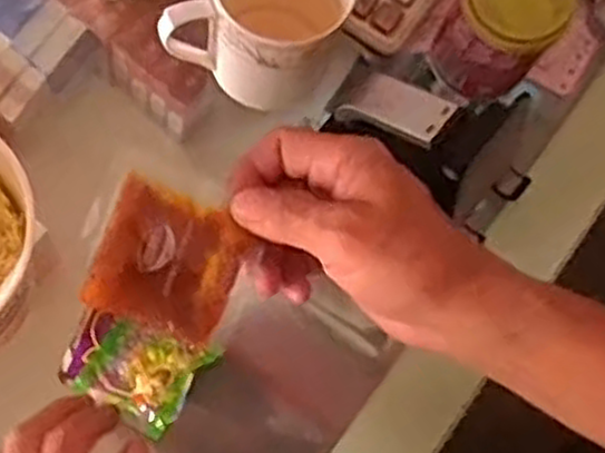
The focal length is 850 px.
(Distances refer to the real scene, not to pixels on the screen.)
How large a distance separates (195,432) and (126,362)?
0.727 feet

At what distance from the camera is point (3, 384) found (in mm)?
752

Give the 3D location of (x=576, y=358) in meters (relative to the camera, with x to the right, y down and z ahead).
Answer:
(0.114, 0.058, 0.383)

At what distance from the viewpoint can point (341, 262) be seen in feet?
1.27

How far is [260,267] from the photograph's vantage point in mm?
423

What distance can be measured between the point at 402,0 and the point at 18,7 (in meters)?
0.36

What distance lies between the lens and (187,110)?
772 mm

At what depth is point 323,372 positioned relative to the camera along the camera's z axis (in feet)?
2.30

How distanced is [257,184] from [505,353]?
0.14 metres

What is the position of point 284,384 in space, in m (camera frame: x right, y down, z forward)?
(-0.017, 0.132, 0.701)

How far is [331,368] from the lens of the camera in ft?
2.29

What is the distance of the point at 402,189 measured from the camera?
15.37 inches

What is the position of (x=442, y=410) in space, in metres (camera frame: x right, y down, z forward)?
(0.080, 0.110, 0.514)

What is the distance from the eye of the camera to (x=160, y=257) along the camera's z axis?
16.00 inches

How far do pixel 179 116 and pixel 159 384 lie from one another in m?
0.35

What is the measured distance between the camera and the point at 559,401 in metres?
0.40
